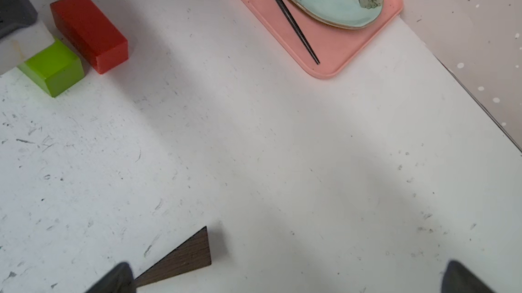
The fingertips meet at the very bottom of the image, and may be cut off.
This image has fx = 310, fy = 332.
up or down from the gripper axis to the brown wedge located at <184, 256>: down
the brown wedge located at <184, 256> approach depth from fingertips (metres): 0.087
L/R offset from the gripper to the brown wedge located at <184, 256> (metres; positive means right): -0.076
